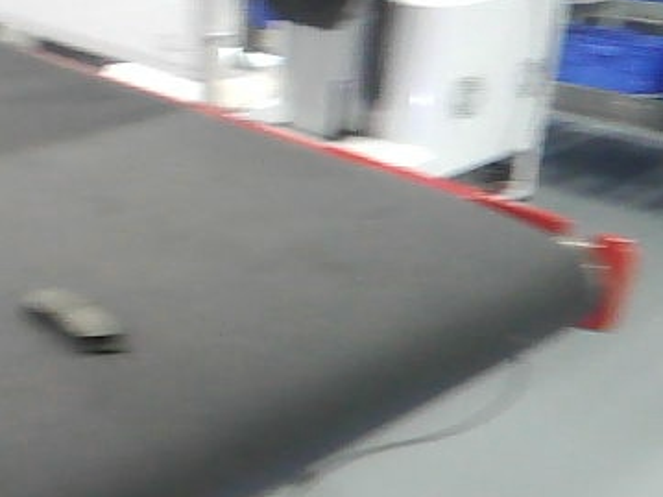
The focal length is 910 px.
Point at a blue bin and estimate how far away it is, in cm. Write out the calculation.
Location: (623, 60)
Endpoints: (614, 89), (624, 30)
Size in the image = √((624 − 614)² + (89 − 30)²) = 60 px
True size ≈ 19.9 cm
Depth = focal length × true size / size in the image = 910 × 19.9 / 60 = 301.8 cm
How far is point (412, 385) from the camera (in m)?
0.700
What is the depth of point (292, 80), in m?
2.052
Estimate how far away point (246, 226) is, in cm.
88.5
